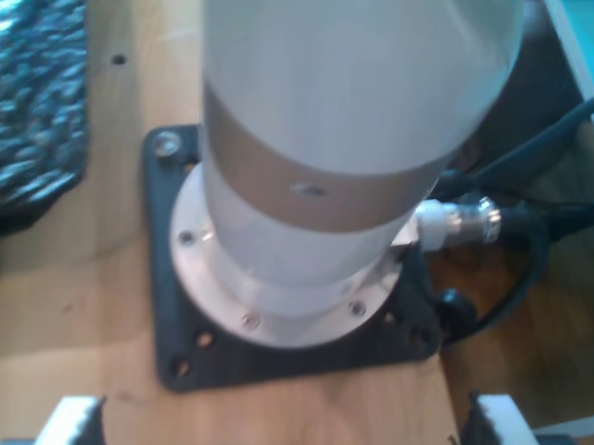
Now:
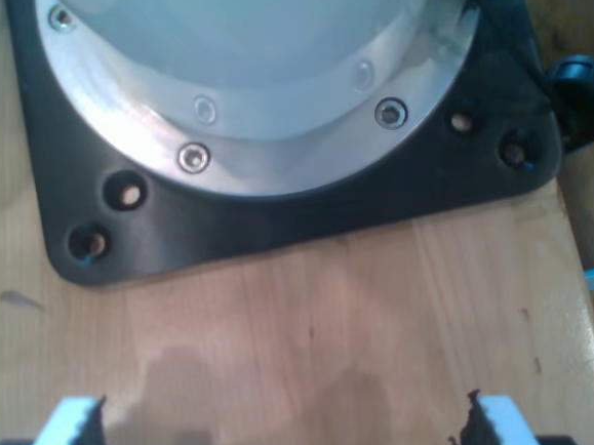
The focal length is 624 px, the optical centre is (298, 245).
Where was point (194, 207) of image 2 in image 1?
[242, 350]
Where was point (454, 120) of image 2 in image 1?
[387, 315]
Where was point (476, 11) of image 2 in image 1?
[401, 263]
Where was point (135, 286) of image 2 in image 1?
[200, 395]
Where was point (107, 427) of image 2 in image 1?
out of view
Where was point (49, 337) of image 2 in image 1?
[144, 422]
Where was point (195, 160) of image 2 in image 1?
[250, 323]
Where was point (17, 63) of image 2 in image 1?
[148, 260]
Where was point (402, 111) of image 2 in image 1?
[362, 308]
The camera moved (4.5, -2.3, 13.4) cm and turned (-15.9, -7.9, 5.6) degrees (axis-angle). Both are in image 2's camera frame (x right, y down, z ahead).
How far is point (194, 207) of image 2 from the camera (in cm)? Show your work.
In image 1: (242, 350)
Lens distortion: small
Without the rotation = (242, 350) rotated by (15.9, 7.9, -5.6) degrees = (331, 176)
Parallax in x = 331 − 194 = 137 px
Pixels from centre = 331 − 298 = 33 px
Depth = (focal length × move right − pixels from centre × move ahead) ÷ parallax = (624 × 4.5 − 33 × 13.4) ÷ 137 = (2808 − 442.2) ÷ 137 = 2365.8 ÷ 137 = 17.3 cm
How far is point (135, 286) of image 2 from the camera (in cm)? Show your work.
In image 1: (200, 395)
Lens distortion: small
Without the rotation = (200, 395) rotated by (15.9, 7.9, -5.6) degrees = (295, 223)
Parallax in x = 295 − 135 = 160 px
Pixels from centre = 295 − 298 = -3 px
Depth = (focal length × move right − pixels from centre × move ahead) ÷ parallax = (624 × 4.5 − (-3) × 13.4) ÷ 160 = (2808 − (-40.2)) ÷ 160 = 2848.2 ÷ 160 = 17.8 cm
